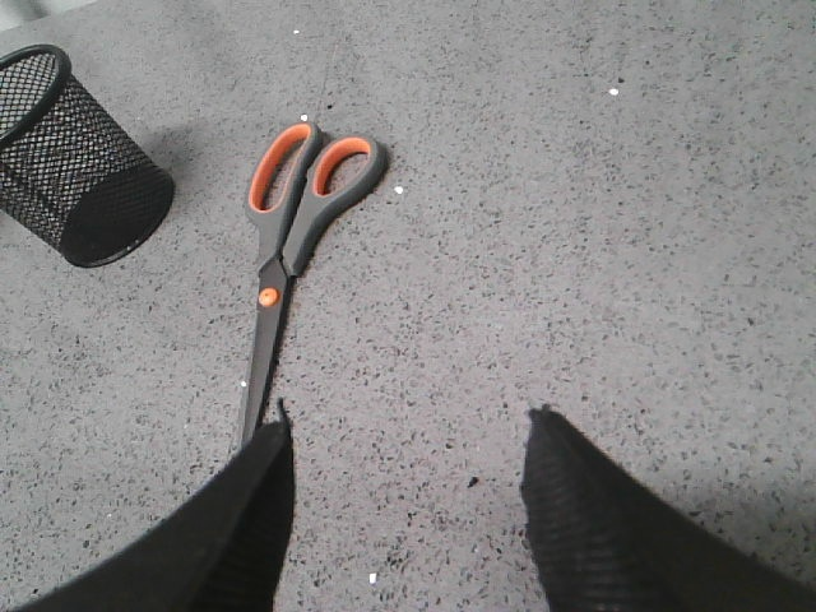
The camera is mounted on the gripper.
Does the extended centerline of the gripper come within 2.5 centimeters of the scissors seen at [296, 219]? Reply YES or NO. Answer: NO
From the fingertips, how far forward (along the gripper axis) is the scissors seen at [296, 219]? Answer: 22.7 centimeters
